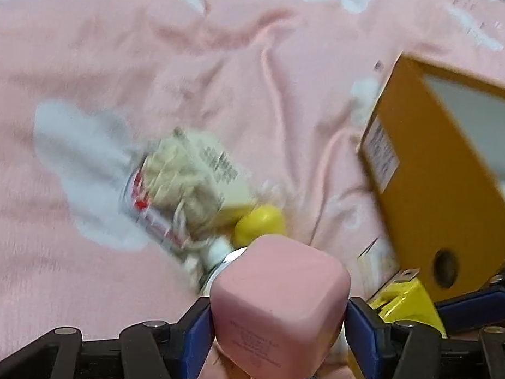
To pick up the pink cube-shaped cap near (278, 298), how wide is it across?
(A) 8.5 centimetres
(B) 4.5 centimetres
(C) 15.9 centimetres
(B)
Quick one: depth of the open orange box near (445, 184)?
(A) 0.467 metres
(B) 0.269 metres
(B)
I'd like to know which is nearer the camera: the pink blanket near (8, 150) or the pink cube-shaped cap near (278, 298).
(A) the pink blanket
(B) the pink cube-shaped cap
(B)
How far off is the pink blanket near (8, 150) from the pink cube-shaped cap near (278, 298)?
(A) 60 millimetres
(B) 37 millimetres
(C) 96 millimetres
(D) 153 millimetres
(D)
